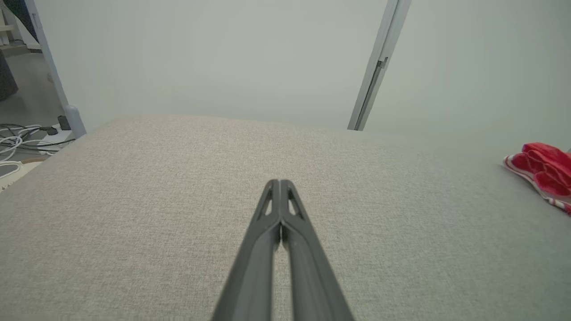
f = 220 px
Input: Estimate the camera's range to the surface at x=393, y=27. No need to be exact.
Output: 65cm
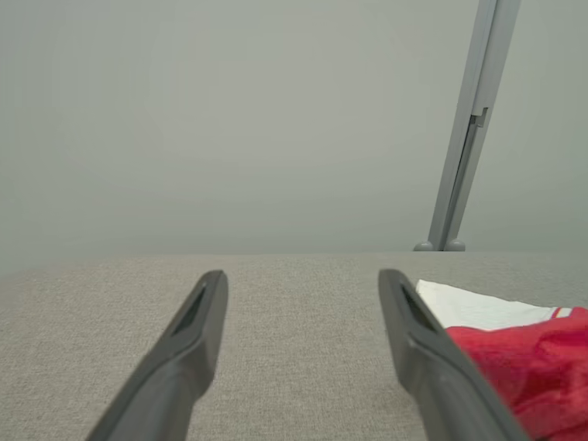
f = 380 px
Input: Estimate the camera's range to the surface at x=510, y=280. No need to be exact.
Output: 39cm
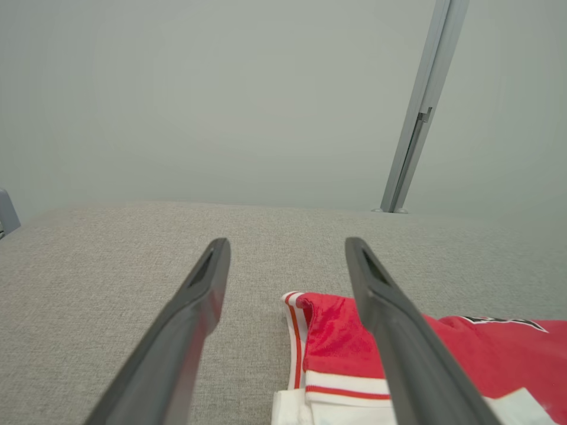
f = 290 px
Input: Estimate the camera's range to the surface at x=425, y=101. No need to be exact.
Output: 66cm
